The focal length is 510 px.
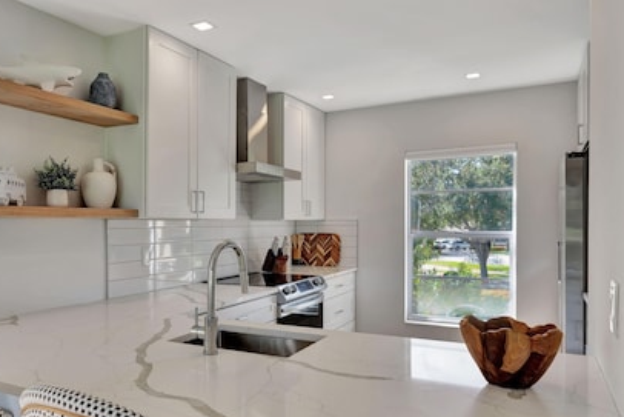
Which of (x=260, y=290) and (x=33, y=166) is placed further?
(x=260, y=290)

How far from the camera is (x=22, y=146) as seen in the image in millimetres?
2246

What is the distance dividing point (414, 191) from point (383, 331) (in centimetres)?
125

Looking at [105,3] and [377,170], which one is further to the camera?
[377,170]

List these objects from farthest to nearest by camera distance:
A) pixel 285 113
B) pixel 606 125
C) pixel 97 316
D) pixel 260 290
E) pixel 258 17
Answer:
pixel 285 113 → pixel 260 290 → pixel 258 17 → pixel 97 316 → pixel 606 125

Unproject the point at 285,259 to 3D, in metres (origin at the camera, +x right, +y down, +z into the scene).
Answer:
(-0.24, 0.43, 4.25)

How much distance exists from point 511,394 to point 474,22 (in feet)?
6.97

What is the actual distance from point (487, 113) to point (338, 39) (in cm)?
181

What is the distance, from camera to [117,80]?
270 cm

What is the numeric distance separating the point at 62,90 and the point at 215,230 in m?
1.65

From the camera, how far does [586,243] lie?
7.91 ft

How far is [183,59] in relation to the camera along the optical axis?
2.91 metres

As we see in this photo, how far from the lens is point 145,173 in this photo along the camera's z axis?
2611 mm

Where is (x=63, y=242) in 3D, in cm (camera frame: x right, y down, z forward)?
(-127, 17, 244)

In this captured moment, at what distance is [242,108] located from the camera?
3602mm

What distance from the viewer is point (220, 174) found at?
3.29m

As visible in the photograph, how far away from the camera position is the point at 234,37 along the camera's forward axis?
9.41ft

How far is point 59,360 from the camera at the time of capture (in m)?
1.45

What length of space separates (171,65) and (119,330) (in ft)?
5.13

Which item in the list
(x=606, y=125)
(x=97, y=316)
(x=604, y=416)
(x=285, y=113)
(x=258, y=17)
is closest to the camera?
(x=604, y=416)

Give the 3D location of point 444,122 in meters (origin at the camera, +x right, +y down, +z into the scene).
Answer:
(1.07, -0.70, 4.41)

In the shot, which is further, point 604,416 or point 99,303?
point 99,303

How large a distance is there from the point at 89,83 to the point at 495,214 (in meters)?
3.18
